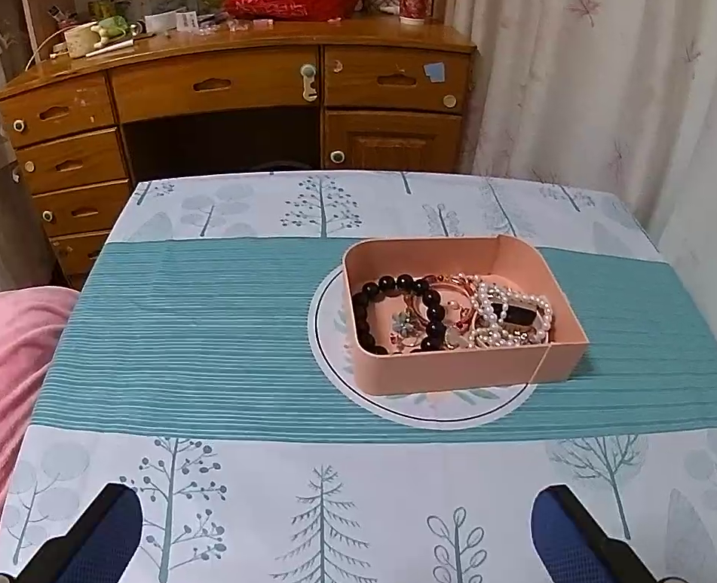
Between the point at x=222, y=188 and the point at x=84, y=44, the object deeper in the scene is the point at x=84, y=44.
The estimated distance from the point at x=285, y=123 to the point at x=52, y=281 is 90 centimetres.
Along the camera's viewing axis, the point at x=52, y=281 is 128 centimetres out.
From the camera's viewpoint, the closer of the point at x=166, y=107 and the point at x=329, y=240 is the point at x=329, y=240.
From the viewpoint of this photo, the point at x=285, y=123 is 134 centimetres away.
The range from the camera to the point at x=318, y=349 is 36 centimetres.
